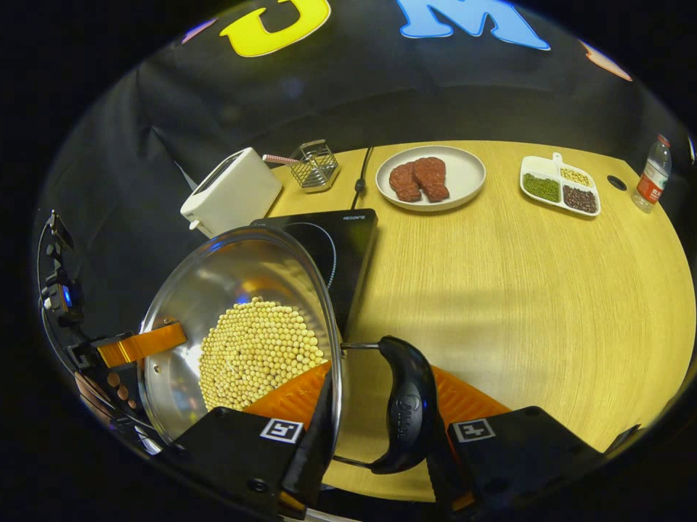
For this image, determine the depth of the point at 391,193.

about 0.397 m

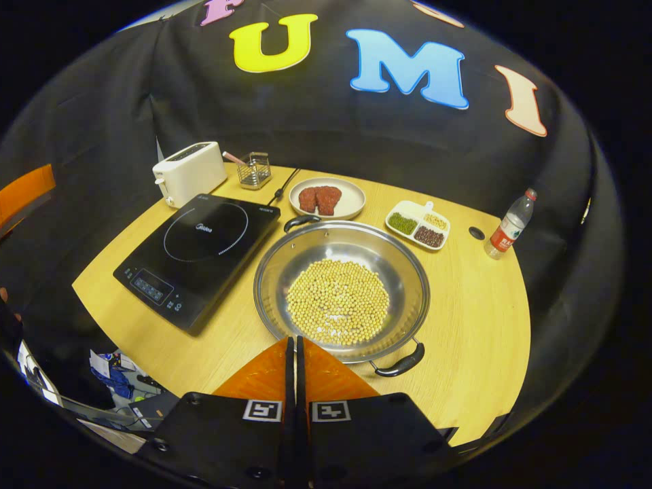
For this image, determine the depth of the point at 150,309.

about 0.305 m

